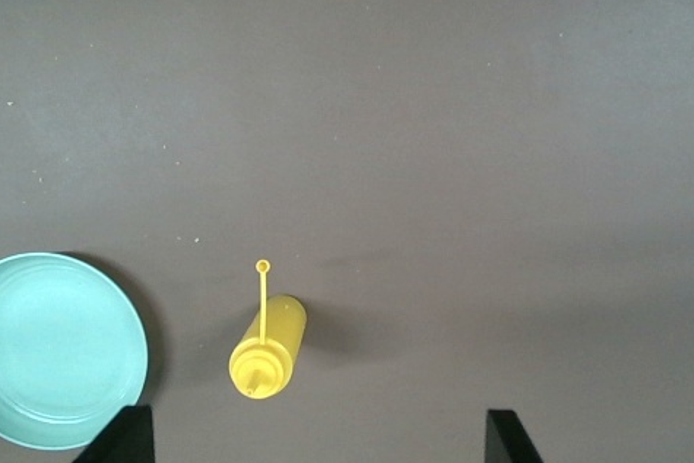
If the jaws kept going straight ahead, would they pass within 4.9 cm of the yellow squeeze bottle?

No

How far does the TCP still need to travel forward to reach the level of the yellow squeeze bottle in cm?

24.3 cm

